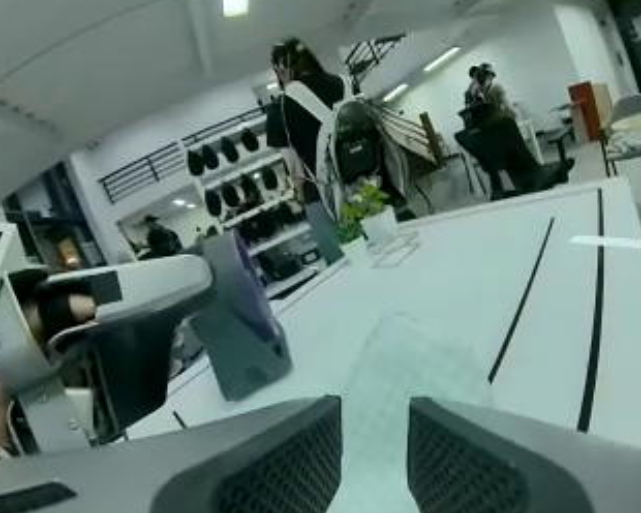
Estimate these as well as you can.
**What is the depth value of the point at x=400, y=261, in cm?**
Estimated at 54.9 centimeters.

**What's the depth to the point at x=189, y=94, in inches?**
Its depth is about 135.1 inches.

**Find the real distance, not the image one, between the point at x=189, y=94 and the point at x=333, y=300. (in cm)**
About 388.5 centimeters apart.

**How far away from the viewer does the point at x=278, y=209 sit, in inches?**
Depth: 130.1 inches.

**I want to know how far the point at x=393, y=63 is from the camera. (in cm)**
The camera is 448.1 centimeters from the point at x=393, y=63.

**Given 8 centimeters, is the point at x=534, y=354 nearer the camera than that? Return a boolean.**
false

